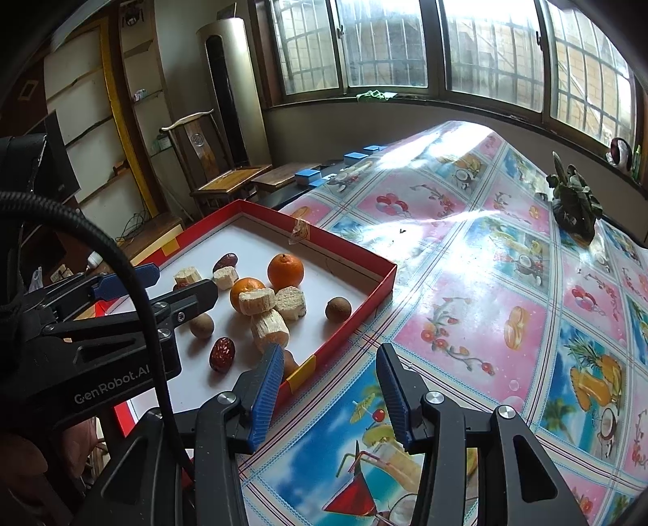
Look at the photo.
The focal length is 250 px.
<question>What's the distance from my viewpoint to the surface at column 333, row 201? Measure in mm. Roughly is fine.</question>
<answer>The surface at column 333, row 201 sits about 342 mm away.</answer>
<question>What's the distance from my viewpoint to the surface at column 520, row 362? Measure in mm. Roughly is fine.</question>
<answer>The surface at column 520, row 362 sits about 156 mm away.</answer>
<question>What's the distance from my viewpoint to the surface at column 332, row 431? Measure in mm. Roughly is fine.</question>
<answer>The surface at column 332, row 431 sits about 150 mm away.</answer>
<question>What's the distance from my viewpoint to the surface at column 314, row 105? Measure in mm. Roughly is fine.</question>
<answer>The surface at column 314, row 105 sits about 1374 mm away.</answer>
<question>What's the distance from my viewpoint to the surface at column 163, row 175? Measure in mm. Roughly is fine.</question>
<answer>The surface at column 163, row 175 sits about 1451 mm away.</answer>
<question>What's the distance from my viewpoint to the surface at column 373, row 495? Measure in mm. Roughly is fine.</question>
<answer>The surface at column 373, row 495 sits about 114 mm away.</answer>
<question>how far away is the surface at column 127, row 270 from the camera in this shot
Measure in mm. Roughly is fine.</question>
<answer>Close to 44 mm.</answer>
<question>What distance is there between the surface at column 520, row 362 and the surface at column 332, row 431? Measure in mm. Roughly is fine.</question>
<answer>About 163 mm.</answer>
